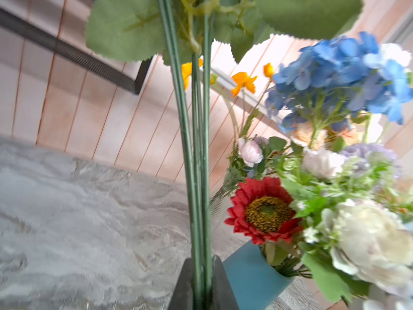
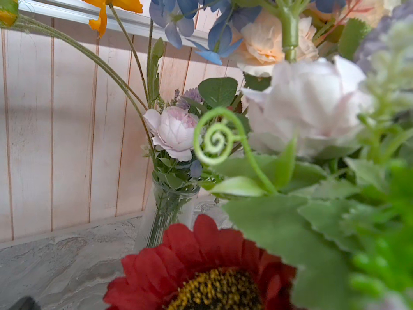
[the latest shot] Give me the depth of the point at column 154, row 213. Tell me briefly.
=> About 35.8 cm.
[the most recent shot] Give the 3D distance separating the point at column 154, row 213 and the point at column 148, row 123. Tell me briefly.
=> About 13.2 cm.
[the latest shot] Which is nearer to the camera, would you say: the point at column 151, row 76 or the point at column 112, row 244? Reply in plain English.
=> The point at column 151, row 76, by the look of it.
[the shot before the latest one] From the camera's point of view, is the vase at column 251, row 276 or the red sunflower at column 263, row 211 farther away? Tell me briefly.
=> The vase is further.
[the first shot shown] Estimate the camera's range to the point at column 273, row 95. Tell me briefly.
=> Its depth is about 32.2 cm.
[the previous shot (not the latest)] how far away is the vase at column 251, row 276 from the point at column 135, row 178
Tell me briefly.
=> Looks like 43.5 cm.
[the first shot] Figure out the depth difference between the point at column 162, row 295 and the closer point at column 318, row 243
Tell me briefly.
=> The point at column 162, row 295 is farther by 18.4 cm.
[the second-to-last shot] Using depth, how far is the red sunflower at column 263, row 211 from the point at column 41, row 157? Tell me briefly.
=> They're about 52.8 cm apart.
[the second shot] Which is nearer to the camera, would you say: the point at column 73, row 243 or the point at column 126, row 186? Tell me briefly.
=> The point at column 73, row 243 is closer.
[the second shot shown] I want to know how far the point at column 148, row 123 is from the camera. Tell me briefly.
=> Roughly 28.4 cm from the viewpoint.
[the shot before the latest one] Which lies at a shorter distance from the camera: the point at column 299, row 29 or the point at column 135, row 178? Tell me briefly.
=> Should be the point at column 299, row 29.
